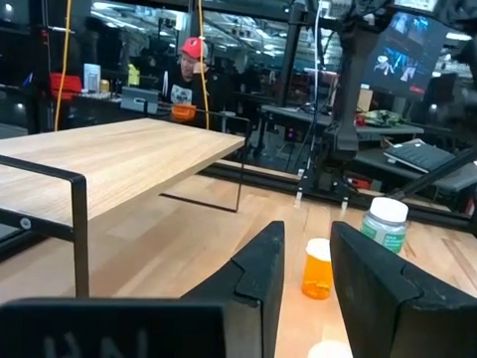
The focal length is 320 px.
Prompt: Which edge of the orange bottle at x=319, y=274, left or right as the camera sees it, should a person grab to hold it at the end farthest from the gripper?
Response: Right.

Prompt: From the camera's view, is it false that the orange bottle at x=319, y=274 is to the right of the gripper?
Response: No.

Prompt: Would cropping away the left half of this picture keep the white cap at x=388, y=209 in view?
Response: Yes.

